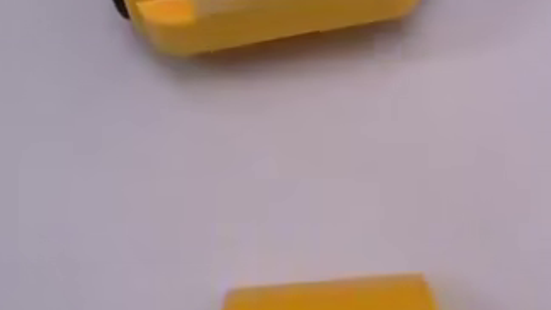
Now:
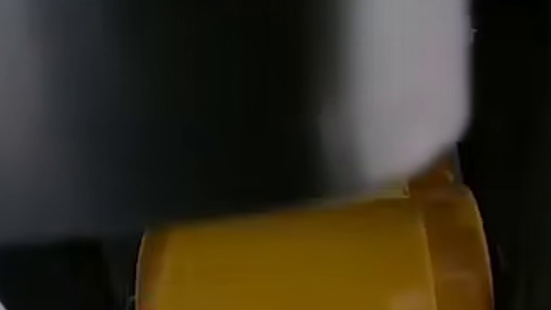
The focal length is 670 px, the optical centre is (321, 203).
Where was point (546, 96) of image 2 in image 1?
out of view
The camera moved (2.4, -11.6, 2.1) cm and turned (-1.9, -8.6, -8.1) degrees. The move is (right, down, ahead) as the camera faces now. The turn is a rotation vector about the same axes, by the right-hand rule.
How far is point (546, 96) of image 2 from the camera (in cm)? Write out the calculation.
Same point in image 1: out of view, so can't triangulate
Depth by eye: about 7.5 cm
